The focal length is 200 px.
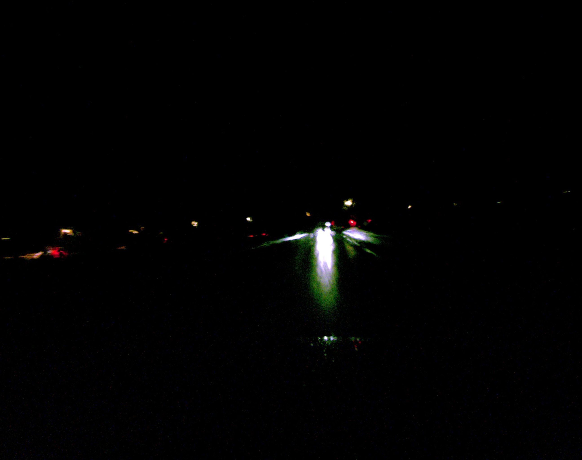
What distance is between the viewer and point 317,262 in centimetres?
1010

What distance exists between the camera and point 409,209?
78.5 meters

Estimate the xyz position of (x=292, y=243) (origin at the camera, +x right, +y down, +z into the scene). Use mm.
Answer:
(17, 1283, 22657)

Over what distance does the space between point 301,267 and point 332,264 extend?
152cm

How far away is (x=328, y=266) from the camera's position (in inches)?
361

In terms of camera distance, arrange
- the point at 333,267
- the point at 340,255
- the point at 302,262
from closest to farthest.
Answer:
the point at 333,267, the point at 302,262, the point at 340,255

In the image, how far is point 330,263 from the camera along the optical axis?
386 inches

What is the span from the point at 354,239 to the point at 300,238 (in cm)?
809

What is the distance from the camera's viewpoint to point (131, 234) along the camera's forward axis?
55.9m

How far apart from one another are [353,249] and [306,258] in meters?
5.07

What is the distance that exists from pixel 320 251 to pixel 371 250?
11.7ft

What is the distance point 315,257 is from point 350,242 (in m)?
11.9

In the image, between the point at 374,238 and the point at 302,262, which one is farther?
the point at 374,238

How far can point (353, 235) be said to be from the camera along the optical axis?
2319 centimetres

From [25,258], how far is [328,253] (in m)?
94.9

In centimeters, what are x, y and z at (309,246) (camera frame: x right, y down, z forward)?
(155, 130, 1803)

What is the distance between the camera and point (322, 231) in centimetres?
4782

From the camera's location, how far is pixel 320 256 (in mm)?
12200

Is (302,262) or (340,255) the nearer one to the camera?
(302,262)

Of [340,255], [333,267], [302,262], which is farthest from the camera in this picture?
[340,255]

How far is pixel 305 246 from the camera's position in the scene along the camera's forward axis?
62.3ft

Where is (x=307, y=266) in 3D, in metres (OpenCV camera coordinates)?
(0.71, 1.55, 9.12)

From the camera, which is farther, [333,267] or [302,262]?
[302,262]
